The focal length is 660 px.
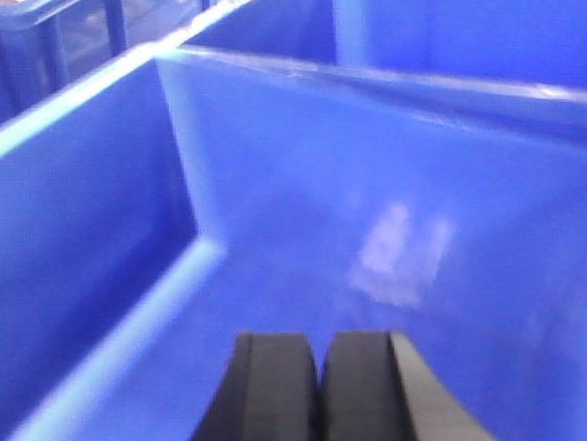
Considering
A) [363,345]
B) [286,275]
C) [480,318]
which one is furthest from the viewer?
[286,275]

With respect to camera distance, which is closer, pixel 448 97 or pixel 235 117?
pixel 448 97

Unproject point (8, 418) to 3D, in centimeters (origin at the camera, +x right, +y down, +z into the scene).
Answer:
(-17.7, 12.3, 42.5)

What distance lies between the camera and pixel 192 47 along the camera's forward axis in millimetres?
565

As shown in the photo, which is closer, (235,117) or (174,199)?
(235,117)

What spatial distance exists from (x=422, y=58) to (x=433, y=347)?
0.42m

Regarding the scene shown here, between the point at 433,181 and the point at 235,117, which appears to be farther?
the point at 235,117

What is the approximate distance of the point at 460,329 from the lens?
490mm

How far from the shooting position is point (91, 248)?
0.49 meters

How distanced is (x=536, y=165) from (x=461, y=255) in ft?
0.29

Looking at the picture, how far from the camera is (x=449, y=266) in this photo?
47.8 centimetres

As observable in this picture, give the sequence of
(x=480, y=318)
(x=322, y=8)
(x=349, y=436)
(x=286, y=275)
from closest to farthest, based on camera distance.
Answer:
(x=349, y=436) → (x=480, y=318) → (x=286, y=275) → (x=322, y=8)

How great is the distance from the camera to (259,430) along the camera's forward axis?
0.09 m

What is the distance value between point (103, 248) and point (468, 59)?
0.48 m

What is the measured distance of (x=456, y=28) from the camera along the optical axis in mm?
750

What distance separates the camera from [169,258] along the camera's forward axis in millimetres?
559

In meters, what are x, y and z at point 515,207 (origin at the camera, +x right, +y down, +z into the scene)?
(0.147, -0.009, 0.434)

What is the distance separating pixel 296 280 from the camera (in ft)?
1.77

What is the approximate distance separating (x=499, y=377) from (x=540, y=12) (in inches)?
17.18

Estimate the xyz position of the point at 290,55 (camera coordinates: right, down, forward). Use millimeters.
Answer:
(-4, -182, 725)

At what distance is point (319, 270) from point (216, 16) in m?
0.25

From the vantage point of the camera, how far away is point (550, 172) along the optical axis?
41.4 cm

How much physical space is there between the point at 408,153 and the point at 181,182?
0.685 ft
